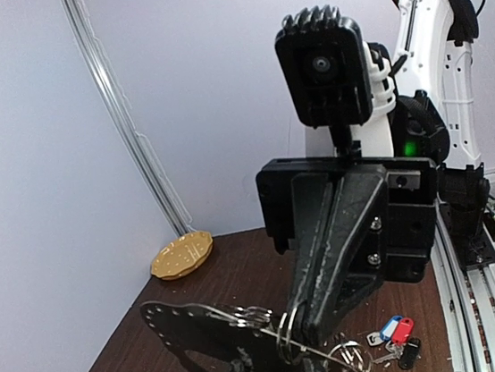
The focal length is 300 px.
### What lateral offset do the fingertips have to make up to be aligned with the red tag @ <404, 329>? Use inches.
7.2 inches right.

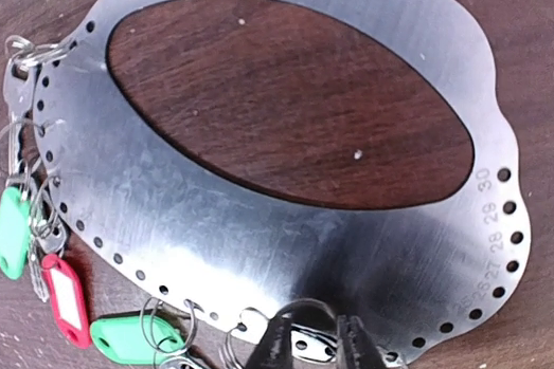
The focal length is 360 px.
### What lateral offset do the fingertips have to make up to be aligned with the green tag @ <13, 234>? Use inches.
5.0 inches left.

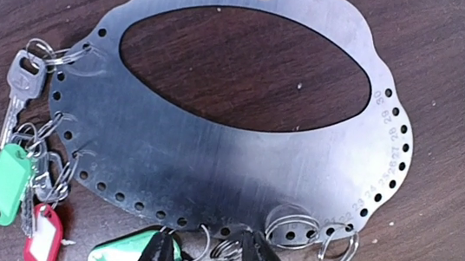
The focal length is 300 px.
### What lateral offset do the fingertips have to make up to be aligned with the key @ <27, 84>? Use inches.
3.4 inches left.

